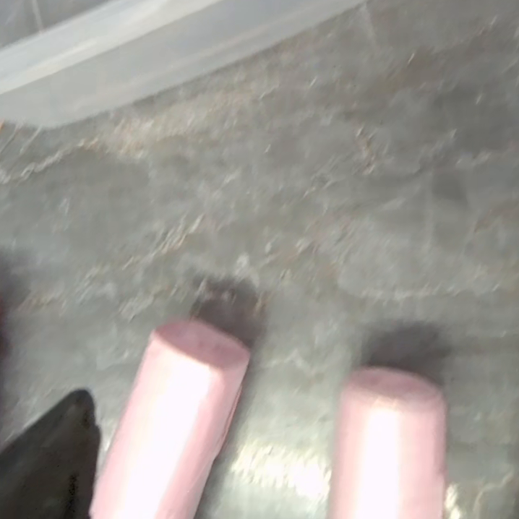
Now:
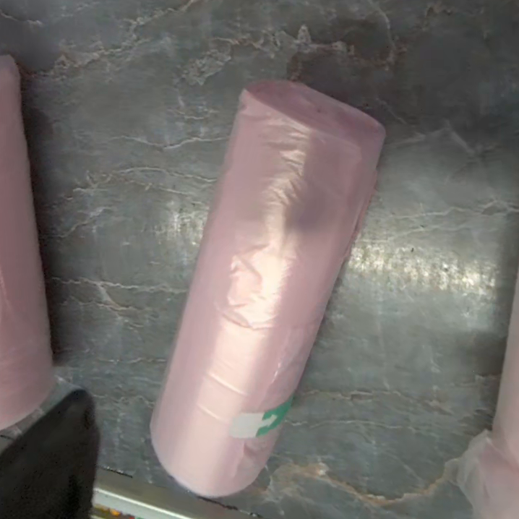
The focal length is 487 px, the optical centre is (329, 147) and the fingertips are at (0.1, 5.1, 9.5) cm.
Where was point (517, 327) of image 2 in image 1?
[327, 513]
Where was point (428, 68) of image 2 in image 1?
[282, 313]
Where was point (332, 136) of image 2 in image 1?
[205, 365]
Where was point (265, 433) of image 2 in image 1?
out of view
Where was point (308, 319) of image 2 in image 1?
[181, 506]
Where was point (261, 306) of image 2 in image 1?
[147, 497]
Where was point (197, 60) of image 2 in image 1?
[129, 302]
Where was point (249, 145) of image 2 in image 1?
[152, 367]
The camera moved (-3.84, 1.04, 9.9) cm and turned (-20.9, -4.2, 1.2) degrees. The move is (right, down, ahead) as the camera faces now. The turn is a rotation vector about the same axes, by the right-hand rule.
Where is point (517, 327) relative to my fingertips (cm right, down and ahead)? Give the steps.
Match in image 1: (327, 513)
Lens distortion: small
With the camera's turn undone = (327, 513) rotated by (20.9, 4.2, -1.2) degrees = (365, 287)
Shift in x = 365 - 517 = -152 px
Pixels from centre = 365 - 329 = 36 px
Depth = (focal length * move right - pixels from centre * move ahead) / shift = (487 * (-3.84) - 36 * 9.9) / (-152) = (-1870.08 - 356.4) / (-152) = -2226.48 / (-152) = 14.6 cm
Right of the camera ~ 5.7 cm
Down from the camera ~ 5.1 cm
From the fingertips = (right, down, depth) - fingertips = (5.7, 5.1, 14.6) - (0.1, 5.1, 9.5) = (5.6, 0.0, 5.1) cm
Is that point where the fingertips would close? no
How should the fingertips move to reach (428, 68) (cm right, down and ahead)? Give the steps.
Match in image 1: (282, 313)
Lens distortion: small
With the camera's turn undone = (282, 313) rotated by (20.9, 4.2, -1.2) degrees = (321, 130)
Shift in x = 321 - 428 = -107 px
Pixels from centre = 321 - 329 = -8 px
Depth = (focal length * move right - pixels from centre * move ahead) / shift = (487 * (-3.84) - (-8) * 9.9) / (-107) = (-1870.08 - (-79.2)) / (-107) = -1790.88 / (-107) = 16.7 cm
Right of the camera ~ 3.4 cm
Down from the camera ~ -2.5 cm
From the fingertips = (right, down, depth) - fingertips = (3.4, -2.5, 16.7) - (0.1, 5.1, 9.5) = (3.3, -7.6, 7.2) cm
Is that point where the fingertips would close? no
